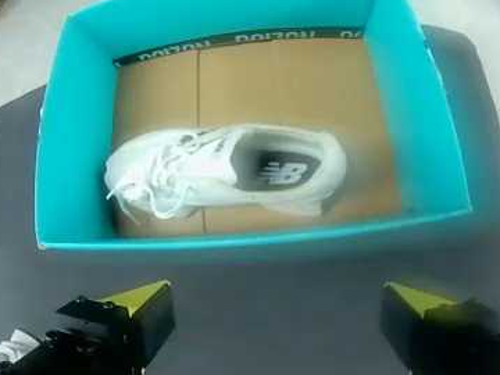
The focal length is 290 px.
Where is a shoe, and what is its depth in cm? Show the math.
Location: (168, 174)
Opposite edges: (224, 128), (225, 205)
Size in pixels = √((225 − 224)² + (205 − 128)²) = 77 px
Real size ≈ 7.1 cm
Depth = focal length × real size / size in pixels = 290 × 7.1 / 77 = 26.7 cm
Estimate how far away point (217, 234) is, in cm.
35.9
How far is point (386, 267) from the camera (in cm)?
35.3
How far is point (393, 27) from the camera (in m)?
0.291
